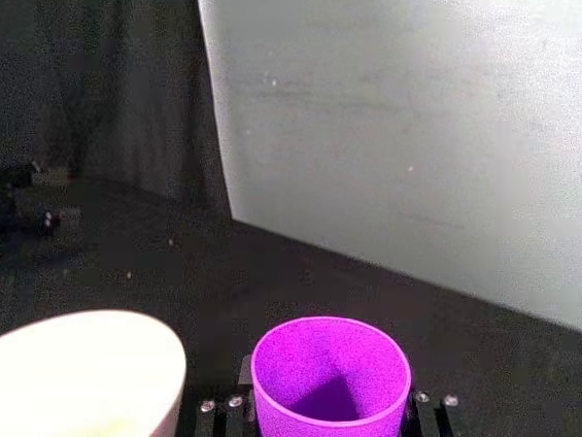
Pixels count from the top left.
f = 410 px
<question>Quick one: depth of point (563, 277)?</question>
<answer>63.4 centimetres</answer>
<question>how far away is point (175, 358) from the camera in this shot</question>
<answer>23.1 centimetres</answer>
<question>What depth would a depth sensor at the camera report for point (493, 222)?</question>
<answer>67.5 centimetres</answer>
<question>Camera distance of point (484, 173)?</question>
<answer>66.1 centimetres</answer>
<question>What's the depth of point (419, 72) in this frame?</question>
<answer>67.6 centimetres</answer>
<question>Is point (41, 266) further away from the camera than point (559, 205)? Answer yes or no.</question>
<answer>no</answer>
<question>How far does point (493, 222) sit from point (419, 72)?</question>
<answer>28.1 centimetres</answer>
